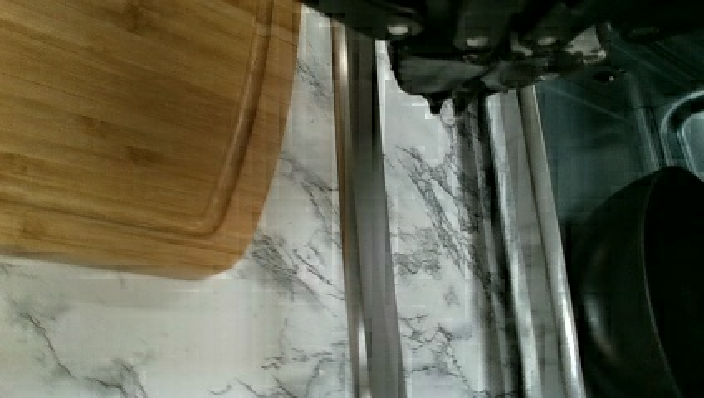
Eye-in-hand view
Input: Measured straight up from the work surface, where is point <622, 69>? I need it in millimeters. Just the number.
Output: 54
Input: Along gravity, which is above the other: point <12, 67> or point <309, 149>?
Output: point <12, 67>
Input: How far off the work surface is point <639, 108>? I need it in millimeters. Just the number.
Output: 34
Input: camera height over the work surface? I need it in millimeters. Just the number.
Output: 227
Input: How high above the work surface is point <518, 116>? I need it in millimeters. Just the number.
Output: 32
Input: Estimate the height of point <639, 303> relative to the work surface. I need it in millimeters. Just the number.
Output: 87
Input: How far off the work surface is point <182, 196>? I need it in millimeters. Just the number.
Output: 20
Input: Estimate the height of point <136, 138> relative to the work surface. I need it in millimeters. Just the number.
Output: 21
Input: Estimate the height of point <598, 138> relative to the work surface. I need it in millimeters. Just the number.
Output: 29
